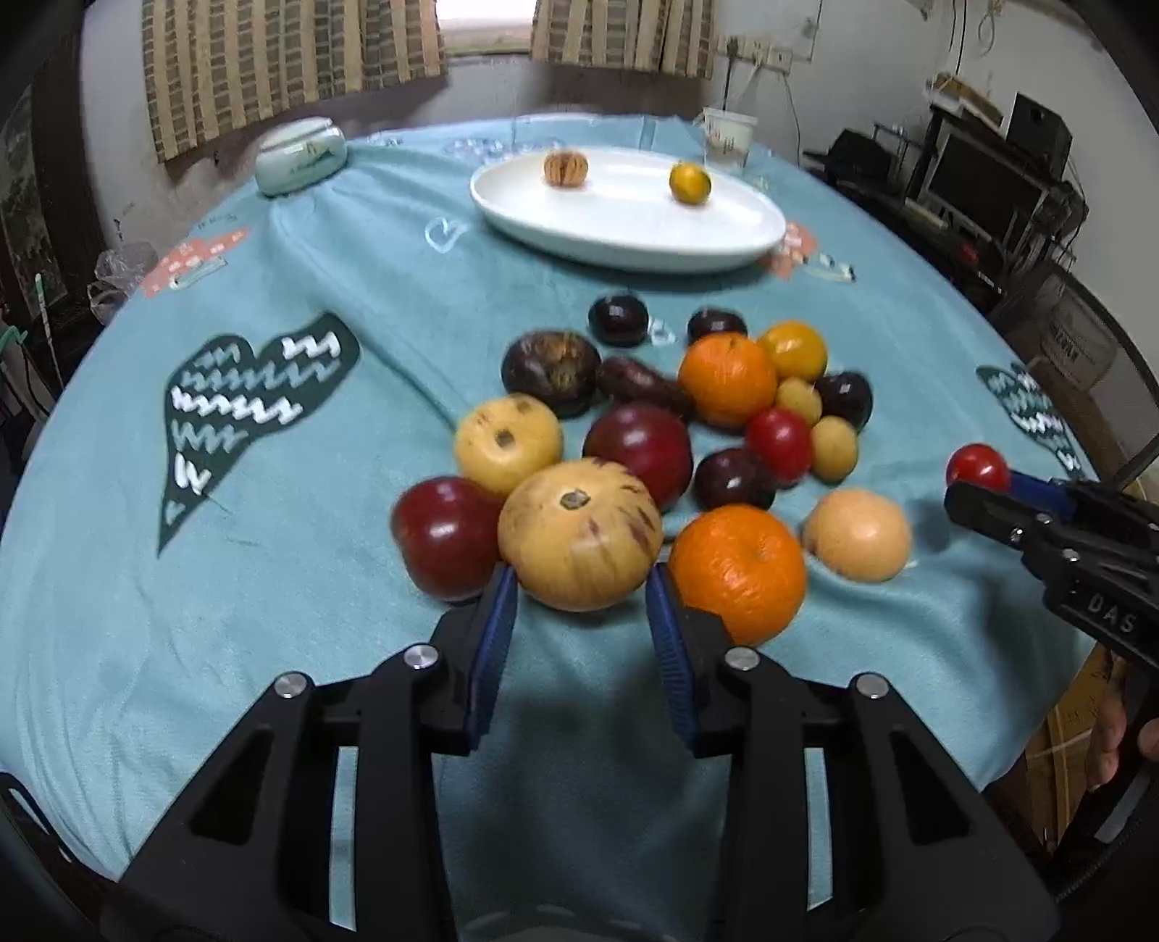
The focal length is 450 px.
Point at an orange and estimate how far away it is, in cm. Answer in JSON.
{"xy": [736, 573], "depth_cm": 11.7}
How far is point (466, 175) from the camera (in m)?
0.398
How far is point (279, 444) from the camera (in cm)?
17.5
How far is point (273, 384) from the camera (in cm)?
19.9
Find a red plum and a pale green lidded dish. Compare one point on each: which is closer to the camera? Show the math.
Red plum: pixel (446, 537), depth ≈ 12.2 cm
Pale green lidded dish: pixel (301, 156), depth ≈ 38.3 cm
Comparison: 12.2 < 38.3
Answer: red plum
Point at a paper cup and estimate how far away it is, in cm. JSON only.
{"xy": [729, 138], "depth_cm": 42.2}
